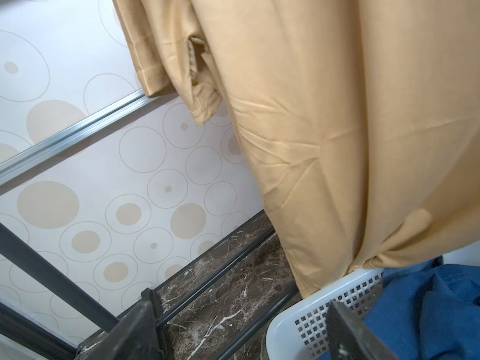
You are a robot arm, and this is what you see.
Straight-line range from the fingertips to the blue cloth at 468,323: 250 mm.
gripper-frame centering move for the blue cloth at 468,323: Right: 213 mm, down: 111 mm.
